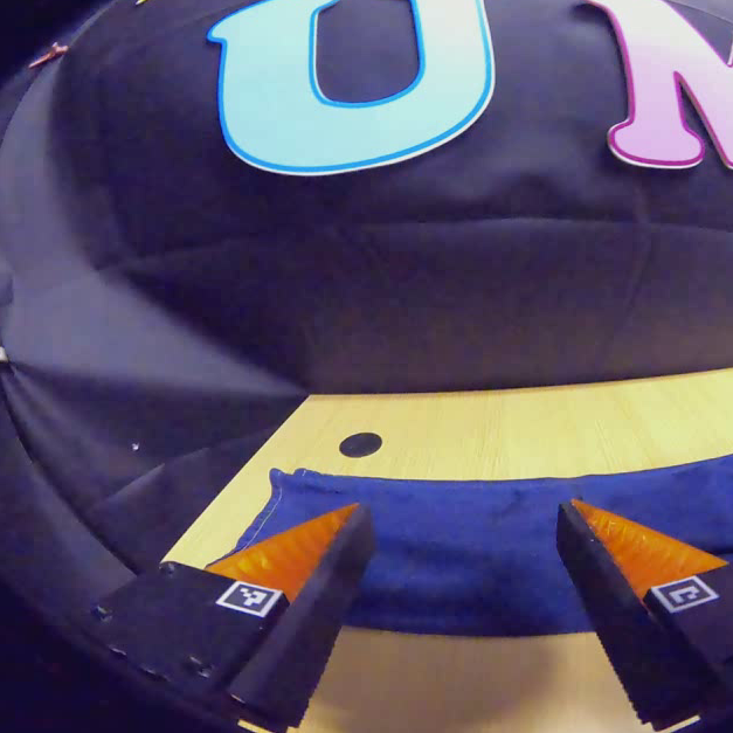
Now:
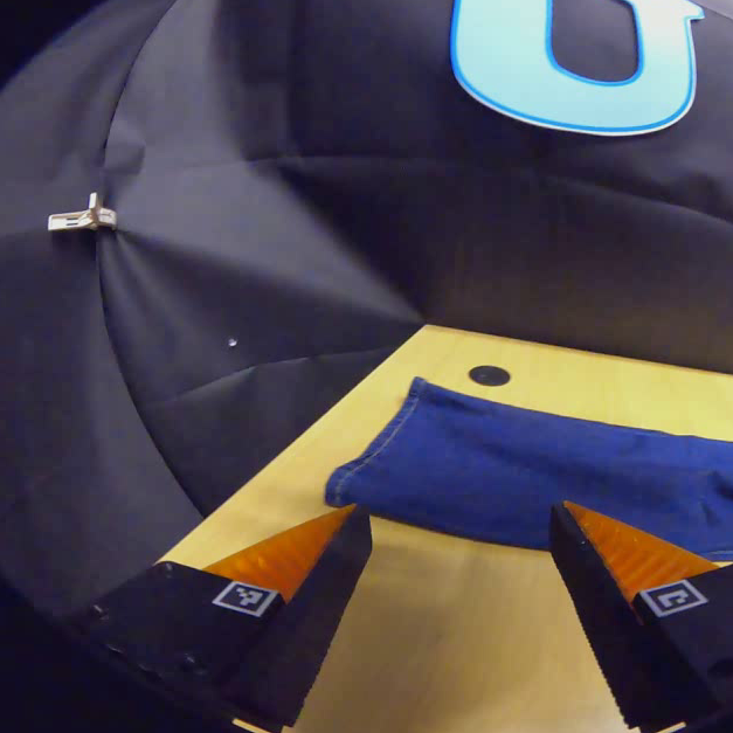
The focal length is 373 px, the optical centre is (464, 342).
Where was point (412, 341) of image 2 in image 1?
[292, 417]
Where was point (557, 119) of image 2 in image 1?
[337, 162]
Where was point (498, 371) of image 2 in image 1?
[370, 437]
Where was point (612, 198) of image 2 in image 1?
[427, 230]
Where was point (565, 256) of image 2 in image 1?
[403, 304]
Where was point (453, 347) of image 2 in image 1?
[329, 419]
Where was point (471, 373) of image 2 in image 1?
[342, 446]
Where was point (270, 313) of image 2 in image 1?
[158, 413]
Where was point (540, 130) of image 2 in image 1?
[323, 179]
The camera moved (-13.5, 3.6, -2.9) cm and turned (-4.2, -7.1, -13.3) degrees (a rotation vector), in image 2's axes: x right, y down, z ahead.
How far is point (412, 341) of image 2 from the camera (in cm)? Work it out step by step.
Same point in image 1: (292, 417)
Lens distortion: too large to triangulate
Estimated depth ≈ 59.7 cm
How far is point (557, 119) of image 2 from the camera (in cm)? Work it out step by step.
Same point in image 1: (337, 162)
Lens distortion: too large to triangulate
Estimated depth ≈ 33.6 cm
